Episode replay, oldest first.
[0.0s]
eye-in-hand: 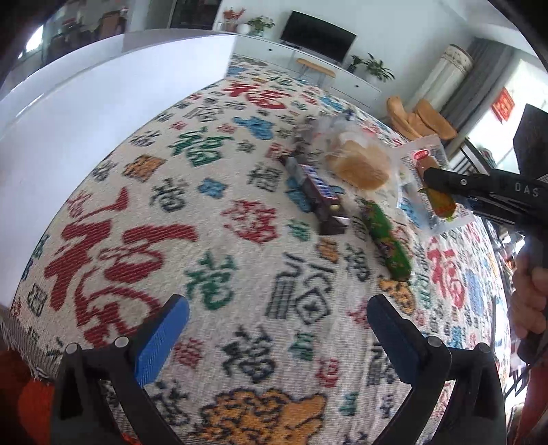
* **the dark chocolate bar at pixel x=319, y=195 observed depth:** 192 millimeters
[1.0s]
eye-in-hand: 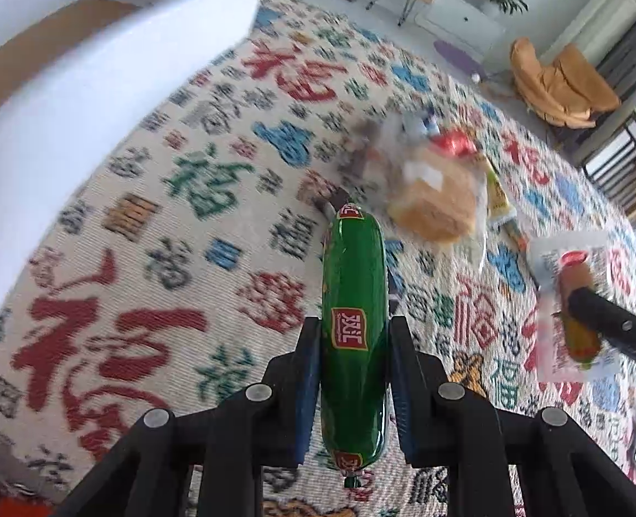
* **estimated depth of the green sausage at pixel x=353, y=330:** 118 millimeters
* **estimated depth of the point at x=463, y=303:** 281 millimeters
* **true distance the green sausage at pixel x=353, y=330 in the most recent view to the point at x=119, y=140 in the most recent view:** 243 millimeters
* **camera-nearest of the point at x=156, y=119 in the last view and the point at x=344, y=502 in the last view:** the point at x=344, y=502 in the last view
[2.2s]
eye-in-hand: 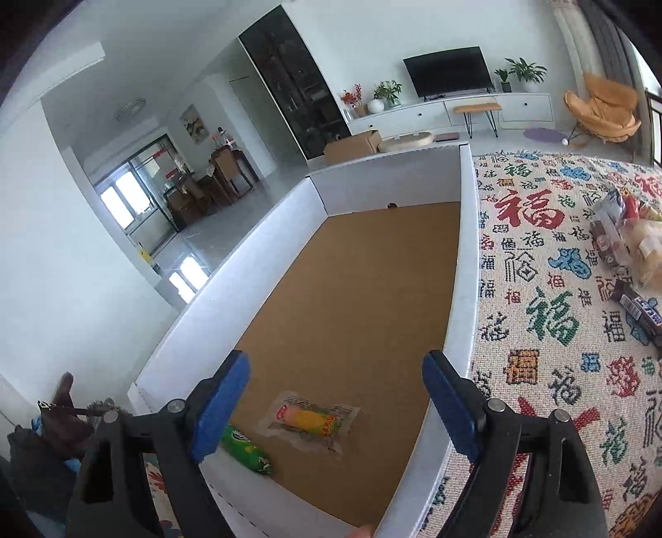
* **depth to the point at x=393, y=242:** 360 millimeters
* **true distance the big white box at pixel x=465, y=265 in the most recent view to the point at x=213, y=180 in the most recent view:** 4168 millimeters
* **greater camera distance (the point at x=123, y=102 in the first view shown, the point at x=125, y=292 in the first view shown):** the point at x=123, y=102 in the first view shown
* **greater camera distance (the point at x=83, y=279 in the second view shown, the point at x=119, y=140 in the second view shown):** the point at x=119, y=140 in the second view shown
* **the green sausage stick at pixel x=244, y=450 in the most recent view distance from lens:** 198 millimeters
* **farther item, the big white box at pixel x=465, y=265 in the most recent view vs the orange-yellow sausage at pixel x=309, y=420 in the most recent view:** the orange-yellow sausage
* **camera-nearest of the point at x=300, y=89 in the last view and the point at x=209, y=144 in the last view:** the point at x=300, y=89 in the last view
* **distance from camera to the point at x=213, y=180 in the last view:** 3427 millimeters
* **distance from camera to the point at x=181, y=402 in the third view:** 68 millimeters
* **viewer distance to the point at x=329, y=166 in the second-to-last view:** 304 millimeters
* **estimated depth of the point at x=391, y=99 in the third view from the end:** 1508 millimeters
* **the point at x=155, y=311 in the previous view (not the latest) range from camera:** 194 millimeters
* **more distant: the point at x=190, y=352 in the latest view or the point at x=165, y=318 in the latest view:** the point at x=165, y=318 in the latest view
